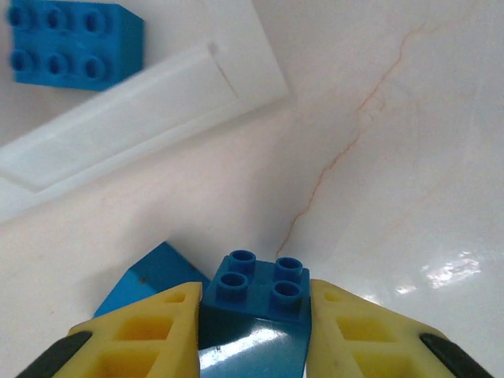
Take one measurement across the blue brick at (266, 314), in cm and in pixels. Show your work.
True size ≈ 2.6 cm
Opposite edges: (199, 314), (310, 314)
Size in the image = 310 - 199 = 111 px
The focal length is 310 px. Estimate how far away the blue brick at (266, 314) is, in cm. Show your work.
Distance from the camera = focal length × true size / size in the image = 310 × 2.6 / 111 = 7.3 cm
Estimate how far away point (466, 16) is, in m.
0.109
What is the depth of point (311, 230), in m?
0.137
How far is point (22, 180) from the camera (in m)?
0.114
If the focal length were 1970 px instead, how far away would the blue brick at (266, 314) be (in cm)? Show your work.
Distance from the camera = focal length × true size / size in the image = 1970 × 2.6 / 111 = 46.1 cm
